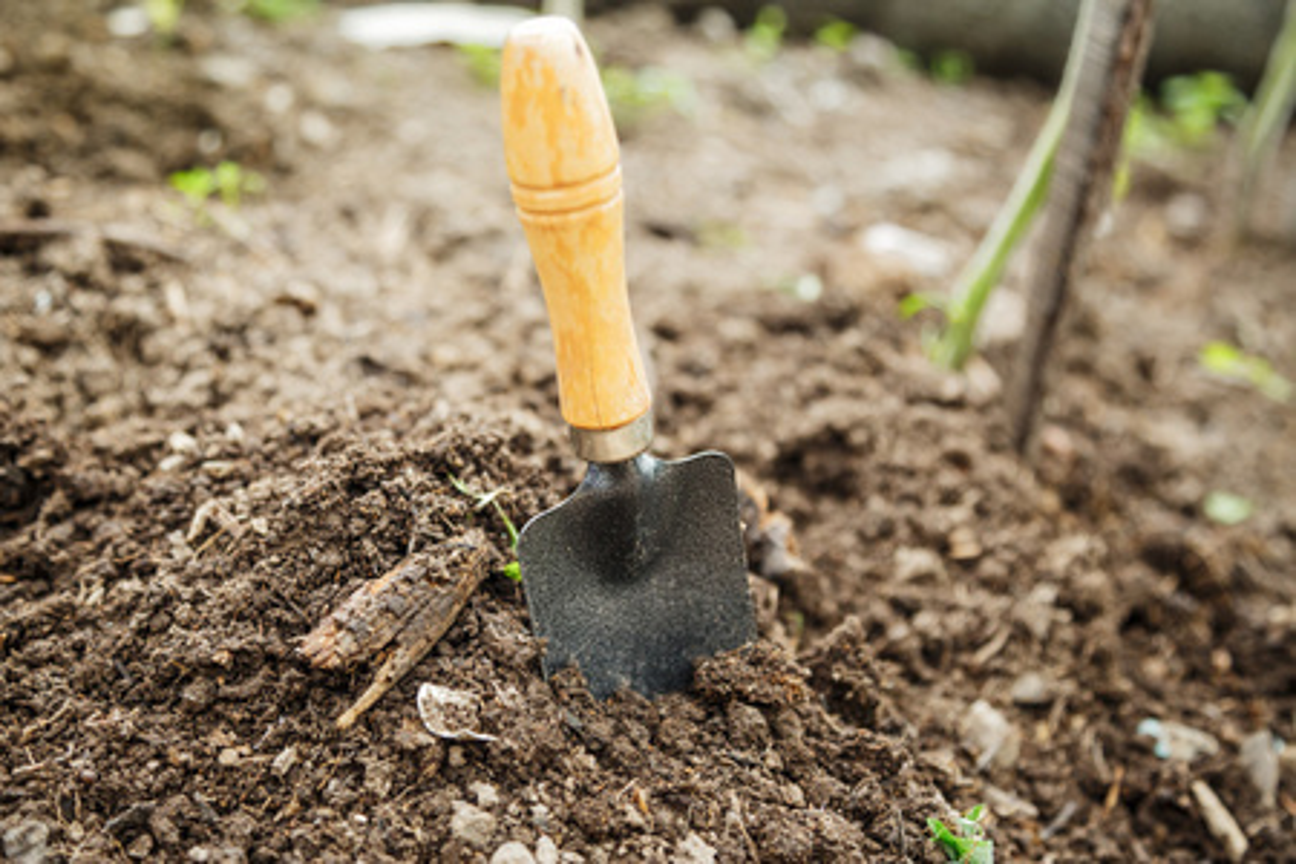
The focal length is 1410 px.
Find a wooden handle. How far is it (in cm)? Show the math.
Location: (574, 217)
Edges: (537, 18), (609, 427)
Size in pixels = sqrt((609 - 537)^2 + (427 - 18)^2) = 415 px
Physical size: about 11.1 cm
Depth = focal length * physical size / size in pixels = 1410 * 11.1 / 415 = 37.7 cm
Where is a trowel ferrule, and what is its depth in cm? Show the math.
Location: (614, 442)
Edges: (574, 447), (652, 433)
Size in pixels = sqrt((652 - 574)^2 + (447 - 433)^2) = 79 px
Physical size: about 2.4 cm
Depth = focal length * physical size / size in pixels = 1410 * 2.4 / 79 = 42.8 cm
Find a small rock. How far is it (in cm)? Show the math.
Location: (908, 249)
Edges: (862, 234), (948, 263)
Size in pixels = sqrt((948 - 862)^2 + (263 - 234)^2) = 91 px
Physical size: about 4.6 cm
Depth = focal length * physical size / size in pixels = 1410 * 4.6 / 91 = 71.3 cm
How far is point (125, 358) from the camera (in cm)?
52.8
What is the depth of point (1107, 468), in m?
0.61
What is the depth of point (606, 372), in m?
0.41
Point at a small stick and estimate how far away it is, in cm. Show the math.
Location: (398, 614)
Edges: (318, 666), (485, 542)
Size in pixels = sqrt((485 - 318)^2 + (666 - 542)^2) = 208 px
Physical size: about 5.9 cm
Depth = focal length * physical size / size in pixels = 1410 * 5.9 / 208 = 40.0 cm
